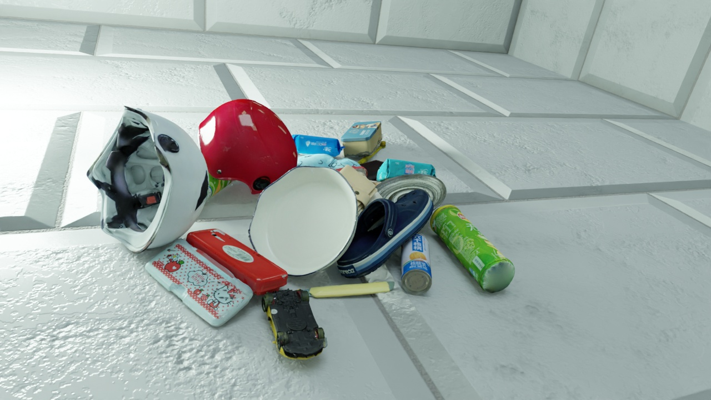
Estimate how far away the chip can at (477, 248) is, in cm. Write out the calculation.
Opposite edges: (434, 211), (508, 285)
Actual span across the view ~ 20.4 cm
Span in pixels = sqrt((508 - 434)**2 + (285 - 211)**2) = 105 px
Focal length ~ 510 px
Depth = focal length * actual span / span in pixels = 510 * 20.4 / 105 = 99.1 cm
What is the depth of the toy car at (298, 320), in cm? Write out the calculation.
Opposite edges: (282, 289), (307, 358)
Actual span across the view ~ 10.7 cm
Span in pixels = sqrt((307 - 282)**2 + (358 - 289)**2) = 73 px
Depth = focal length * actual span / span in pixels = 510 * 10.7 / 73 = 74.8 cm
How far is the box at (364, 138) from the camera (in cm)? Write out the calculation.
Opposite edges: (341, 140), (382, 140)
Actual span across the view ~ 11.7 cm
Span in pixels = 382 - 341 = 41 px
Depth = focal length * actual span / span in pixels = 510 * 11.7 / 41 = 145.5 cm
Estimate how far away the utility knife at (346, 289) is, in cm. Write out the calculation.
Opposite edges: (308, 293), (394, 286)
Actual span across the view ~ 14.5 cm
Span in pixels = sqrt((394 - 308)**2 + (293 - 286)**2) = 86 px
Depth = focal length * actual span / span in pixels = 510 * 14.5 / 86 = 86.0 cm
